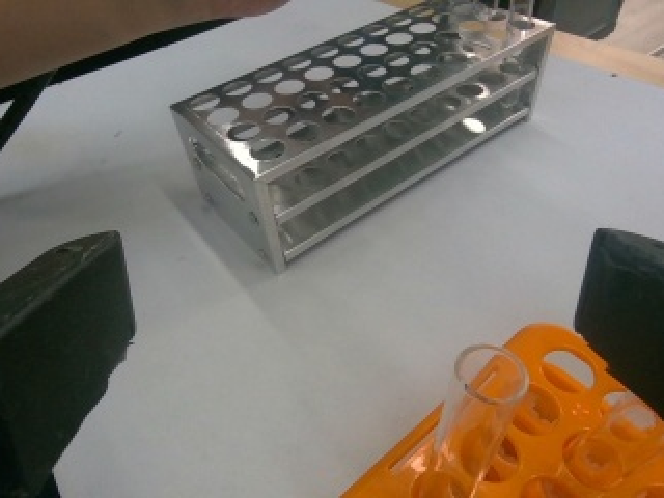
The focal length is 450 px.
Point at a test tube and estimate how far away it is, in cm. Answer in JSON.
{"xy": [490, 378], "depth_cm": 10.3}
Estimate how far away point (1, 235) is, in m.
0.321
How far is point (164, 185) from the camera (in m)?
0.341
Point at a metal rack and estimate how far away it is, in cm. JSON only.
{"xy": [326, 129], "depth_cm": 24.1}
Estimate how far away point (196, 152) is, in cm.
28.4
